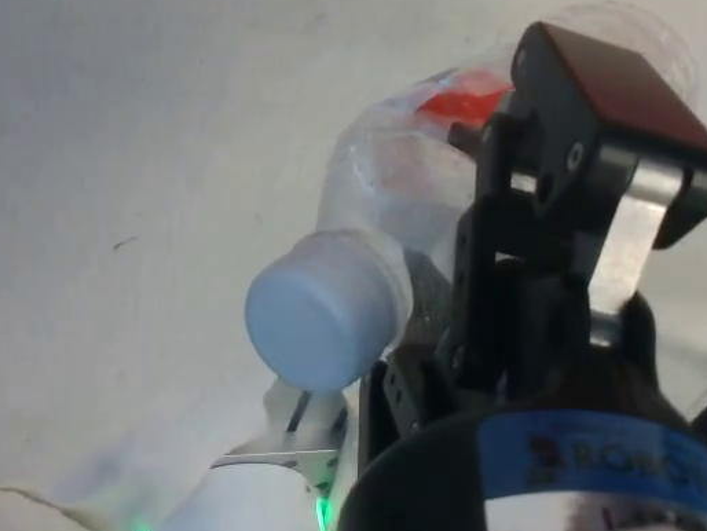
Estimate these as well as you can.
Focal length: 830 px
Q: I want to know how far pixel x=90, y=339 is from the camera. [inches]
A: Roughly 21.1 in.
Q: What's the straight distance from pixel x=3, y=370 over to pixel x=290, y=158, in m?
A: That's roughly 0.241 m.
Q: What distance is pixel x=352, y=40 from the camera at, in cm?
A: 41.5 cm, roughly.
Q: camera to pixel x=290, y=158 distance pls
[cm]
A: Roughly 46.2 cm from the viewpoint.
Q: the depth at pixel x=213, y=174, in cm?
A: Close to 45.8 cm.
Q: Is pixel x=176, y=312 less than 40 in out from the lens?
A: Yes
